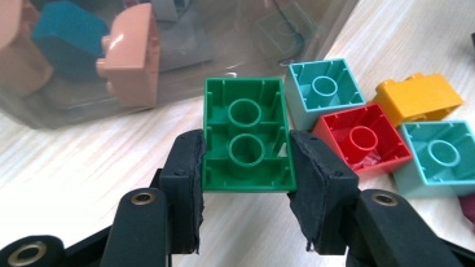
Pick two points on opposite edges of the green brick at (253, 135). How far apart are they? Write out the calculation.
True size ≈ 3.0 cm
Edges: (203, 135), (289, 135)
Size in pixels = 289 - 203 = 86 px
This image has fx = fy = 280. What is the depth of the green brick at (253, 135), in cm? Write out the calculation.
Distance = focal length · true size / size in pixels = 280 · 3.0 / 86 = 9.8 cm
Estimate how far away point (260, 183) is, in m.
0.097
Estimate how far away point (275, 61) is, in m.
0.159
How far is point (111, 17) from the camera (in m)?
0.103
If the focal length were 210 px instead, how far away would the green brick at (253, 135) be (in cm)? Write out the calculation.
Distance = focal length · true size / size in pixels = 210 · 3.0 / 86 = 7.3 cm
